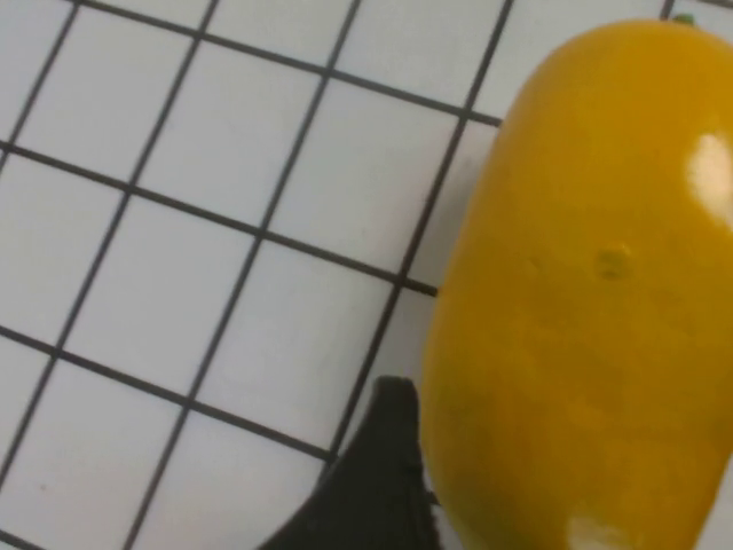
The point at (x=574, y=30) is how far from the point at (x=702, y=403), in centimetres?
They're about 11.6 cm apart.

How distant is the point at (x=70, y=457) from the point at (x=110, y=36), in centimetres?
Estimated: 11.5 cm.

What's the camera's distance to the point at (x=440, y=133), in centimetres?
Its depth is about 17.8 cm.

